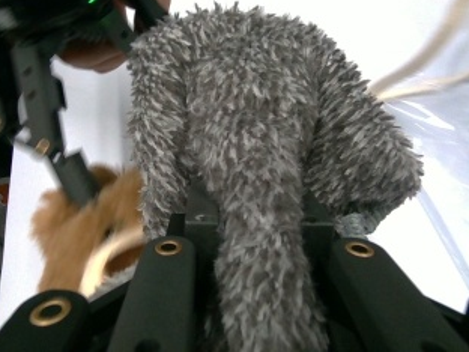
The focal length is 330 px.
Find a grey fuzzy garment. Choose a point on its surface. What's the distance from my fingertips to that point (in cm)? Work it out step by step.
Where the fingertips would meet: at (237, 190), depth ≈ 11.2 cm
Grey fuzzy garment: at (254, 133), depth ≈ 7.8 cm
Forward = object depth - fingertip depth = 7.8 - 11.2 = -3.4 cm
Right of the fingertips ≈ 0.2 cm
Down from the fingertips ≈ -1.6 cm
Total distance = √(forward² + right² + down²) = √((-3.4)² + 0.2² + (-1.6)²) = 3.8 cm
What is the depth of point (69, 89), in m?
0.31
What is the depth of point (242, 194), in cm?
7.2
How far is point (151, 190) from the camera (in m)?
0.09
